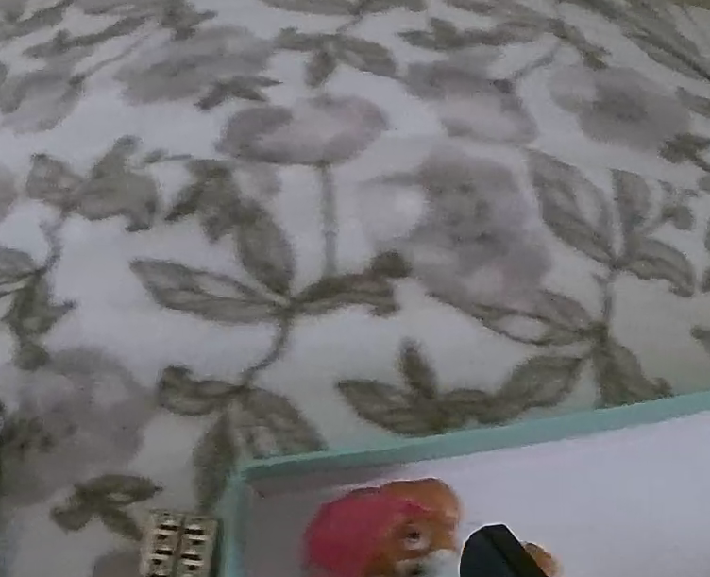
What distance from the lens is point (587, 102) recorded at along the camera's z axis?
254mm

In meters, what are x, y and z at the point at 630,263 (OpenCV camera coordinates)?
(0.108, -0.012, 0.209)

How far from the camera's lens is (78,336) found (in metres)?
0.188

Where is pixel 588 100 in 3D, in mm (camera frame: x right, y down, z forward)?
(116, -90, 255)

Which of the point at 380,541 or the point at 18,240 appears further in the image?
the point at 18,240

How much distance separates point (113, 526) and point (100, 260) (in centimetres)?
10.0

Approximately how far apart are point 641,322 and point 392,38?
0.175 metres

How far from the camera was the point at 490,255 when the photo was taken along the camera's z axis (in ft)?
0.680

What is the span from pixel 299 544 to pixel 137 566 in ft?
0.165

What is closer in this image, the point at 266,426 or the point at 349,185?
the point at 266,426

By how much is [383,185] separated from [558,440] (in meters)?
0.112

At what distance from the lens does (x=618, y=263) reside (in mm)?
209

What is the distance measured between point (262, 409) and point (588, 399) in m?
0.109

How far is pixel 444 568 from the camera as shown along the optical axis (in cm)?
12.2

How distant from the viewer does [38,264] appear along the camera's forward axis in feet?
0.666

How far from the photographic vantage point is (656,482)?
0.164 meters

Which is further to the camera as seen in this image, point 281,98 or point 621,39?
point 621,39

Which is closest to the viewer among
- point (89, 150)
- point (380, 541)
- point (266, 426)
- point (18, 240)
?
point (380, 541)

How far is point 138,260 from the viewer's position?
0.203 meters

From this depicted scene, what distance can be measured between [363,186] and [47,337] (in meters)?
0.129

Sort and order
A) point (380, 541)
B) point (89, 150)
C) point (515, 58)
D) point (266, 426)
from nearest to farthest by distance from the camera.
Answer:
point (380, 541)
point (266, 426)
point (89, 150)
point (515, 58)

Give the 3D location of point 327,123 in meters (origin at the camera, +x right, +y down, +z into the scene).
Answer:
(-0.010, -0.070, 0.240)

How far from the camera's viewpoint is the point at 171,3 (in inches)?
11.69
